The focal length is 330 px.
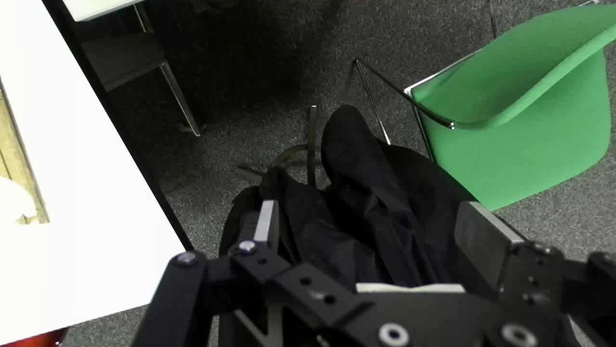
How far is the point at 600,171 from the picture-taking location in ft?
4.87

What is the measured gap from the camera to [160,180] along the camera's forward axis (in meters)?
1.32

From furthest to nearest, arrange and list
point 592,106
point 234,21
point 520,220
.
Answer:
point 520,220 > point 234,21 > point 592,106

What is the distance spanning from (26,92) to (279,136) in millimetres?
925

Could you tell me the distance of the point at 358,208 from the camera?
0.60 metres

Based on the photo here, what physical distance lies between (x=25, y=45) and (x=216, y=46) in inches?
31.77

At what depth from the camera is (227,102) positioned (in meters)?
1.23

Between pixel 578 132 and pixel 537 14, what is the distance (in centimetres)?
61.7

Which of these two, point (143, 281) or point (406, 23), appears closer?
point (143, 281)

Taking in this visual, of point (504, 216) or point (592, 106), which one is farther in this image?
point (504, 216)

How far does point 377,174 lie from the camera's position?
0.62 metres

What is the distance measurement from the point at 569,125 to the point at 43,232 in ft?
3.68

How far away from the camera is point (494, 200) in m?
0.90

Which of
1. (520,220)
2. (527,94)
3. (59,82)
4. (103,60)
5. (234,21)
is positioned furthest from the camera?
(520,220)

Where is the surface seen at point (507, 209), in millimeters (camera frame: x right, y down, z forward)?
(952, 171, 1531)

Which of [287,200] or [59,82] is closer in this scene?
[59,82]

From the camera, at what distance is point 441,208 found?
0.61 m

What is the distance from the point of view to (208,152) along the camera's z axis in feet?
4.26

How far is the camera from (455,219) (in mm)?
568

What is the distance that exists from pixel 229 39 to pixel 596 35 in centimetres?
97.7

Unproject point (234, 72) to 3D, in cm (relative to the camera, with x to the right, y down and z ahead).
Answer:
(-24.5, -36.2, 118.2)

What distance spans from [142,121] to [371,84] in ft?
2.86

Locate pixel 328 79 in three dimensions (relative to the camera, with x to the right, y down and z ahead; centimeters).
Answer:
(9.4, -34.6, 122.3)
